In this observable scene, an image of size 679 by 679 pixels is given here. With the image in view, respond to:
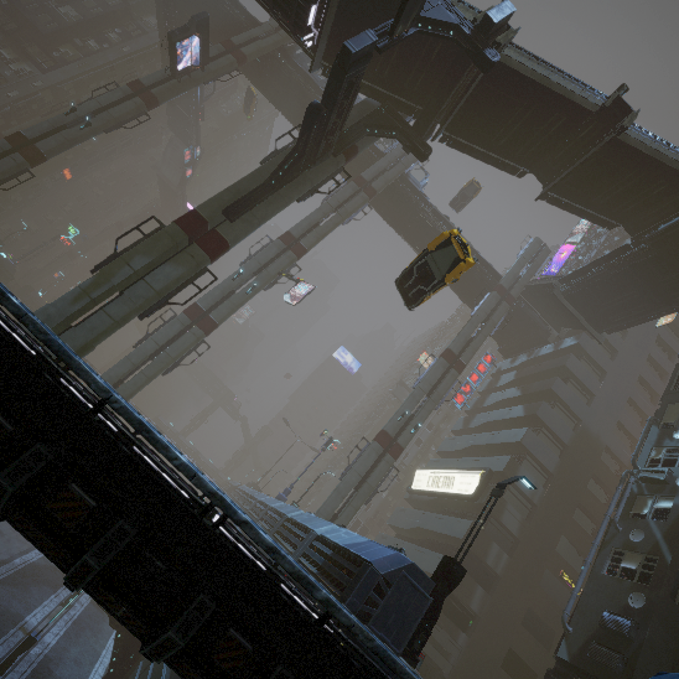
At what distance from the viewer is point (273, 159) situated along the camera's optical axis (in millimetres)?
19125

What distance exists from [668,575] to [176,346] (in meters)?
27.1

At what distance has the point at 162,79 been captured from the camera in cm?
3096

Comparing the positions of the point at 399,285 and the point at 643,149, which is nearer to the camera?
the point at 399,285

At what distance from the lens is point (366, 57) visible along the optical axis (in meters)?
14.9

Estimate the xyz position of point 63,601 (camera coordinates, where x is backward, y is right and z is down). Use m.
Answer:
(-27.24, -19.15, 18.27)

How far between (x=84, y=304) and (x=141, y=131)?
209ft

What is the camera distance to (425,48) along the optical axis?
62.7 feet

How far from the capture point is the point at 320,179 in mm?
19879

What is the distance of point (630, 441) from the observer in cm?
3508

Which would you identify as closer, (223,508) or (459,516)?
(223,508)

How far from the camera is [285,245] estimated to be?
30220 millimetres

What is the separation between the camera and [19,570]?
26366mm

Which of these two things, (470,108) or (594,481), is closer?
(470,108)

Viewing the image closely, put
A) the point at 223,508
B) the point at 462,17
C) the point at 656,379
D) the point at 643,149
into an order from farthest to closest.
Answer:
the point at 656,379 > the point at 643,149 > the point at 462,17 > the point at 223,508

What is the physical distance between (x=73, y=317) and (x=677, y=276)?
32.1 m

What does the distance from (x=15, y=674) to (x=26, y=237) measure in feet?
220

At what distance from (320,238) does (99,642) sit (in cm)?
3245

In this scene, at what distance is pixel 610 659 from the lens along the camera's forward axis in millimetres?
13673

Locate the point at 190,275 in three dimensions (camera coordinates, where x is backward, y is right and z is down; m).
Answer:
(-16.44, -6.08, -2.56)

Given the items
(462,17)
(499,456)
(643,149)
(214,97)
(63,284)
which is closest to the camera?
(462,17)

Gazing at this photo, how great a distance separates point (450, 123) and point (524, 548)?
93.8 ft

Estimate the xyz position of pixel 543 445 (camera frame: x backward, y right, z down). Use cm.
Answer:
(-3122, 1642, 858)
